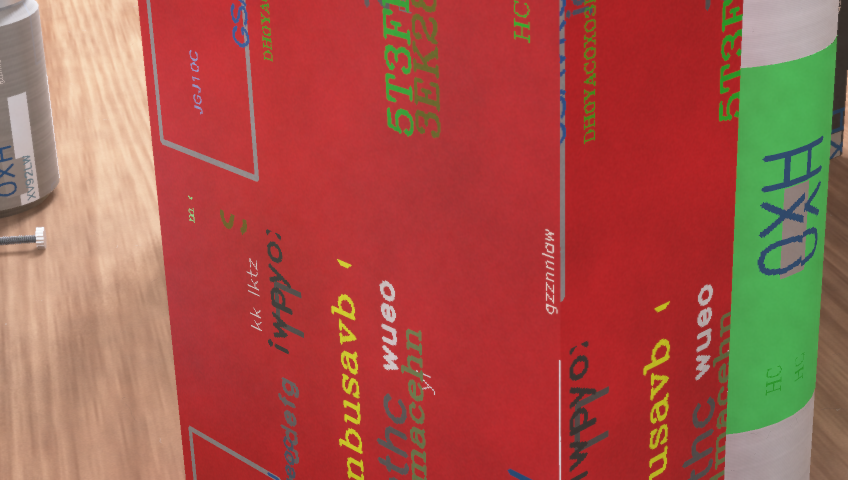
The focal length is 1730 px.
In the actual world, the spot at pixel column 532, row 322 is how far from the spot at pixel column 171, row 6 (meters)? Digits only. 0.141
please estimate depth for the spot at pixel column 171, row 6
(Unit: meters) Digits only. 0.460
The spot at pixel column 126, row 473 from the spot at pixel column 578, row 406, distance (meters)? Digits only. 0.222
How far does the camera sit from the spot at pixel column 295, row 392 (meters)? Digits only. 0.470
